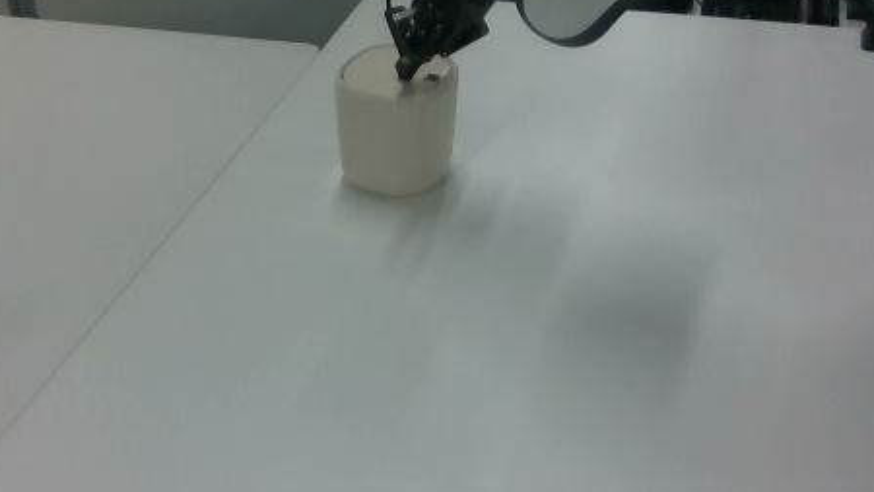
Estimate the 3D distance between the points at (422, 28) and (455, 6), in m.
0.060
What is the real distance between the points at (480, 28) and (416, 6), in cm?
9.0
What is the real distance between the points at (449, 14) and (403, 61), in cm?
11.4
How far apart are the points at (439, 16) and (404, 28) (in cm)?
3.8
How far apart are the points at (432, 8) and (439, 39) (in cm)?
5.9
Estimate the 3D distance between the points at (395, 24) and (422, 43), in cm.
5.0
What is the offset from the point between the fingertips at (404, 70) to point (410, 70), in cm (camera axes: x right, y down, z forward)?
0.5, 0.3, -1.7
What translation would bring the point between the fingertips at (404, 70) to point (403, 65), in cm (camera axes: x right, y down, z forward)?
-0.4, -0.2, -2.4
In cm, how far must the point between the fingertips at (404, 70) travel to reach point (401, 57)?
2.6
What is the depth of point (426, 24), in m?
1.255
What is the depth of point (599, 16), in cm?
103.4
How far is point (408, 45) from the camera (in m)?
1.281
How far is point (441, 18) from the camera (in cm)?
125.1
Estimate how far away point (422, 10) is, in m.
1.235
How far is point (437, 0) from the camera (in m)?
1.216
